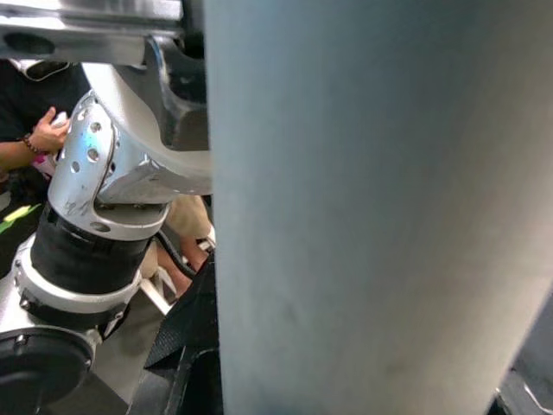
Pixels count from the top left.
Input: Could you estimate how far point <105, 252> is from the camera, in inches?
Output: 7.3 in
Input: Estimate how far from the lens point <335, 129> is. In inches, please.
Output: 1.8 in
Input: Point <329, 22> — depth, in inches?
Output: 1.7 in
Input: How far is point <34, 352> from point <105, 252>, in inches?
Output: 3.1 in
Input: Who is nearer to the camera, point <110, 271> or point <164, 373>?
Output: Point <164, 373>
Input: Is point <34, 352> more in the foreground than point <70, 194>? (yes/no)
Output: No
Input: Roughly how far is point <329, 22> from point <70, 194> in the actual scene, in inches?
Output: 6.5 in
